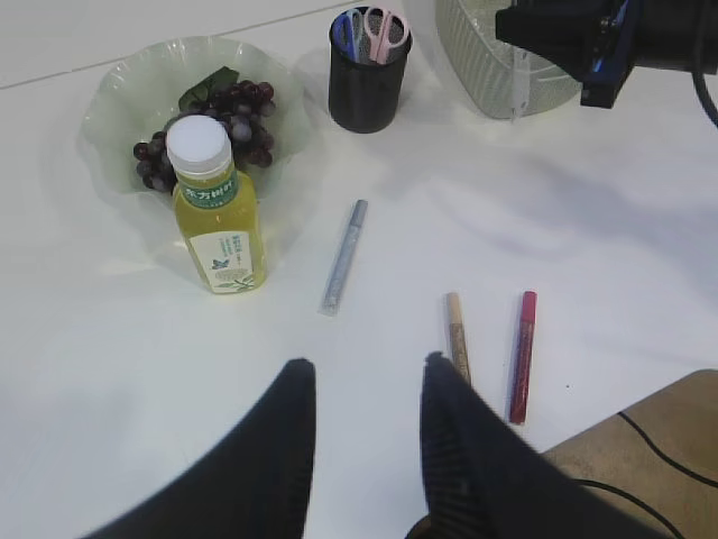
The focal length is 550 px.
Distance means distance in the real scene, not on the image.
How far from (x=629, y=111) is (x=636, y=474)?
41.2 cm

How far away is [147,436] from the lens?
1.532 feet

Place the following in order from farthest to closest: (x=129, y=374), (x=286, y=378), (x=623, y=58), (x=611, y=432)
(x=611, y=432)
(x=129, y=374)
(x=623, y=58)
(x=286, y=378)

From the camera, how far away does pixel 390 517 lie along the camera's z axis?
18.02 inches

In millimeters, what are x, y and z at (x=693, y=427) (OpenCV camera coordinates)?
(327, 172, 545)

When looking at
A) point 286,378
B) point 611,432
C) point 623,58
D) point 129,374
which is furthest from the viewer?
point 611,432

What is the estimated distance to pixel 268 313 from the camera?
523mm

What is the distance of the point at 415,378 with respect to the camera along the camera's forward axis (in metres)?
0.51

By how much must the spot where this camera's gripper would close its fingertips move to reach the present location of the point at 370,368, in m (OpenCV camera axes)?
(0.008, 0.077, 0.388)

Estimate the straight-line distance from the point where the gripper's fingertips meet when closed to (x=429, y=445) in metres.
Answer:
0.02

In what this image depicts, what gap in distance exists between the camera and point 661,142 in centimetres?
65.8

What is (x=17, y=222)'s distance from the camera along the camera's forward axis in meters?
0.54

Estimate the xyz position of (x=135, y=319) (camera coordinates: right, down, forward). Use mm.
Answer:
(-206, 63, 509)

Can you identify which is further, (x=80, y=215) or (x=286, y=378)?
(x=80, y=215)

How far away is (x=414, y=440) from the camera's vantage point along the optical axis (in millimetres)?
485

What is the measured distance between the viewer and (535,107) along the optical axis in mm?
639

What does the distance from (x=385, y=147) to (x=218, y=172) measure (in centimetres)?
28.4

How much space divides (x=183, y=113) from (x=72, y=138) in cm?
12.0

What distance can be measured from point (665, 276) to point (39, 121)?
2.224 feet

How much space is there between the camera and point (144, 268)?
0.53 metres

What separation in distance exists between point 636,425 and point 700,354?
0.09 meters

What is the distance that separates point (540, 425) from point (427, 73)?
1.373 ft

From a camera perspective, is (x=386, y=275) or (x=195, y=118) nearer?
(x=195, y=118)

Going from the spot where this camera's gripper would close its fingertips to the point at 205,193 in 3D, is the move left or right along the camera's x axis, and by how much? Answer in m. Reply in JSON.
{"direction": "left", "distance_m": 0.109}

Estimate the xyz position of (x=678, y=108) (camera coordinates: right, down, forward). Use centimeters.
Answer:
(39.1, -17.5, 68.3)

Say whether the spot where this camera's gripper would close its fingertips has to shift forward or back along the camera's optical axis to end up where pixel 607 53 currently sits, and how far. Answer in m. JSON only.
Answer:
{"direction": "forward", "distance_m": 0.239}
